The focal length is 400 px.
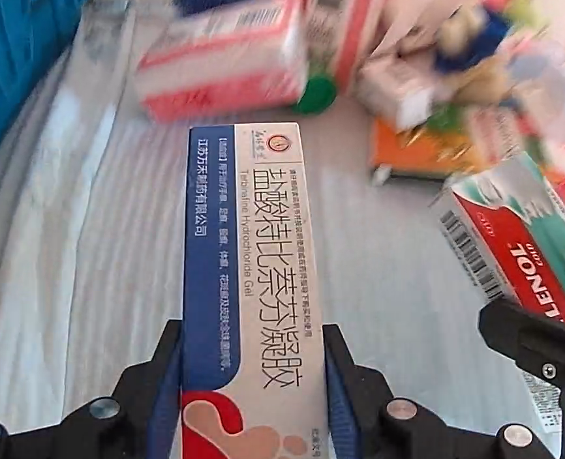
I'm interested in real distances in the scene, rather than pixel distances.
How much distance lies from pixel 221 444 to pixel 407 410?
48 millimetres

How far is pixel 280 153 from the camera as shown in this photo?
139 mm

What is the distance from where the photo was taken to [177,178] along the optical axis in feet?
0.85

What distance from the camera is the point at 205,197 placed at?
0.13m

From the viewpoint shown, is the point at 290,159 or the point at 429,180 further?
the point at 429,180

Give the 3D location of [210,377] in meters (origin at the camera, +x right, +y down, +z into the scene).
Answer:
(-0.019, 0.040, 0.101)

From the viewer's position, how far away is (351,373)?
9.2 cm

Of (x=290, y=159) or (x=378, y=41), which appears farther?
(x=378, y=41)

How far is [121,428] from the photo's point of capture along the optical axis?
0.224ft

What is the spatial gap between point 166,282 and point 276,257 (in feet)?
0.37

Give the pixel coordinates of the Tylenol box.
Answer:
(537,247)

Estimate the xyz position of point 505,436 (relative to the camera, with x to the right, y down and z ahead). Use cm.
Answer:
(4.6, 4.2, 6.5)

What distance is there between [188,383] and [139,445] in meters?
0.03

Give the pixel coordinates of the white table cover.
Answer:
(68, 247)

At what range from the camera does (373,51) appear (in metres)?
0.31

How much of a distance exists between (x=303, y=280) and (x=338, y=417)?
0.04 m

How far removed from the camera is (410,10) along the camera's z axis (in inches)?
10.86

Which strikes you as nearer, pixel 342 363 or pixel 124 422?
pixel 124 422

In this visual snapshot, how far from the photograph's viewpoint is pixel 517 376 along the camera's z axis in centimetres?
20.2
